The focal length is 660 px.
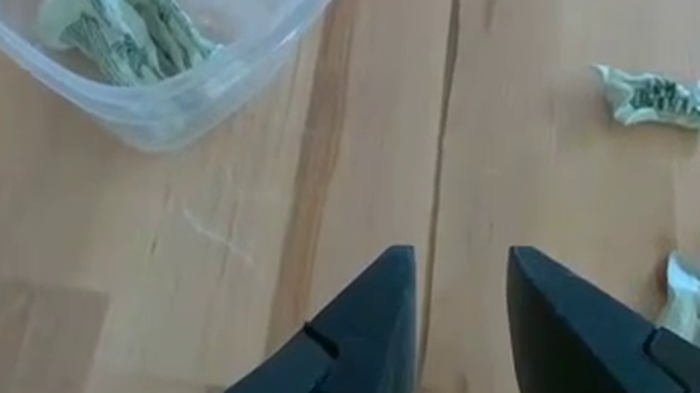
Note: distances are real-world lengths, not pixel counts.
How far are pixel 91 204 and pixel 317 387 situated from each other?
14.5 centimetres

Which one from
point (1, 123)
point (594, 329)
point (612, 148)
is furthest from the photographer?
point (612, 148)

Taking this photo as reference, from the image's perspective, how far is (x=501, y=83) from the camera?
0.732ft

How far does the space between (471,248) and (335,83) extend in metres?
0.068

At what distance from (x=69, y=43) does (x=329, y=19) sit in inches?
3.14

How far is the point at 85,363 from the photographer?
178 millimetres

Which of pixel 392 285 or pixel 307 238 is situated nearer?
pixel 392 285

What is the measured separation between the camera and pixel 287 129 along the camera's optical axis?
0.677 feet

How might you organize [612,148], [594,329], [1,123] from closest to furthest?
[594,329]
[1,123]
[612,148]

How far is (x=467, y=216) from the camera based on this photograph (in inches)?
8.12

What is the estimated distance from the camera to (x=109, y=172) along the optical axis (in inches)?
7.66

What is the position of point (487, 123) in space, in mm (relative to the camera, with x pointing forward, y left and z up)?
(217, -46, 24)

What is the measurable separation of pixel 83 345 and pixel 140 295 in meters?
0.018

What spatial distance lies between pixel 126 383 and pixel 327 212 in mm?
71

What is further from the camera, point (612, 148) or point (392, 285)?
point (612, 148)

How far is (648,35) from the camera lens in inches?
9.42

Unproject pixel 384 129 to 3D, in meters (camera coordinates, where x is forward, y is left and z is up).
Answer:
(0.211, -0.011, 0.021)

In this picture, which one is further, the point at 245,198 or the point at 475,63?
the point at 475,63

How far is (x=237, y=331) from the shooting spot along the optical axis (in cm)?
18.6

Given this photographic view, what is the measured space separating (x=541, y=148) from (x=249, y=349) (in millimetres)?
113

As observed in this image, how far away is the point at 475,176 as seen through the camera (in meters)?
0.211

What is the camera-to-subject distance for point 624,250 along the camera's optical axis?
0.689 ft

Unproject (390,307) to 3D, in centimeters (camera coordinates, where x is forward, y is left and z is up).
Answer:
(8.2, -0.5, -1.4)
